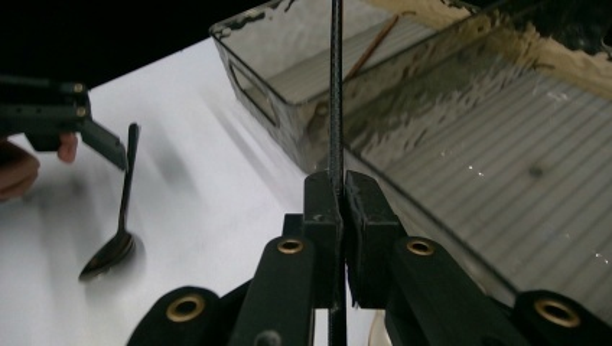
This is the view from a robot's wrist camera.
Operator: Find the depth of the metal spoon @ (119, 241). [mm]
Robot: 242 mm
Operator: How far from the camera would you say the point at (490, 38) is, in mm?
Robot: 229 mm
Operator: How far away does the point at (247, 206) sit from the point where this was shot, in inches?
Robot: 9.9 in
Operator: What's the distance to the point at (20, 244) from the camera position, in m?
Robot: 0.262 m
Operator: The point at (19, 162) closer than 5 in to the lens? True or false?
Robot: false
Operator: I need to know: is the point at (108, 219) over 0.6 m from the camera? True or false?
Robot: false
